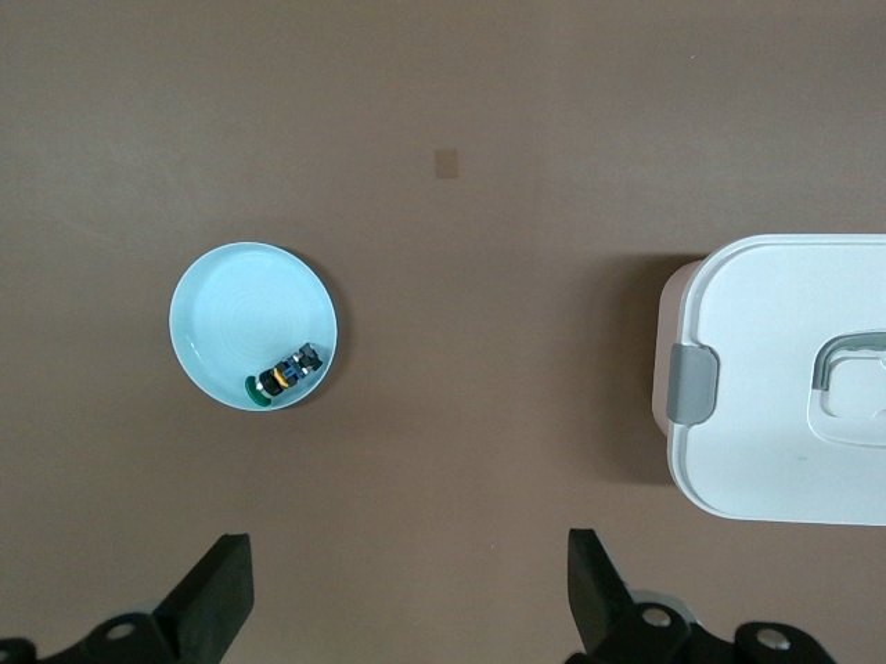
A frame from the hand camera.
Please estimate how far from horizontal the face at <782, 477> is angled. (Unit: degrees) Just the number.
0
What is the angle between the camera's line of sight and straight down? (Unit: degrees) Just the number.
9
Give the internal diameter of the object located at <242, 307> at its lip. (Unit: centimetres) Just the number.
17.4
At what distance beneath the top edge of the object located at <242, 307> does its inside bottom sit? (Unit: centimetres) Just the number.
1.6
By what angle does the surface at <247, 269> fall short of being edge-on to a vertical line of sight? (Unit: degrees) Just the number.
88
